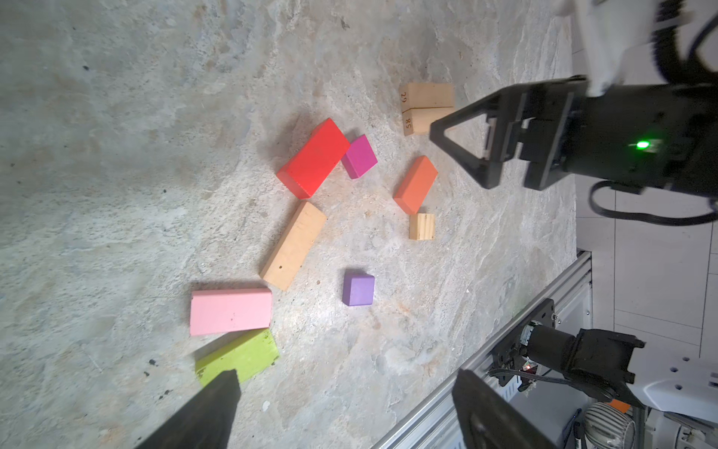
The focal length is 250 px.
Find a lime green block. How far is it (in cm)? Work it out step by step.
Location: (250, 353)
Opposite edges: (228, 344), (248, 379)
Size in the image = √((248 - 228)² + (379 - 344)²) = 40 px
True size ≈ 3.3 cm
Distance = focal length × true size / size in the image = 250 × 3.3 / 40 = 20.6 cm
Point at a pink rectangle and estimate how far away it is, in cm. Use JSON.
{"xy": [223, 311], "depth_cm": 19.7}
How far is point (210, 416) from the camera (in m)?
0.072
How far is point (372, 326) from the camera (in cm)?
29.2
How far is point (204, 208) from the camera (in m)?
0.199
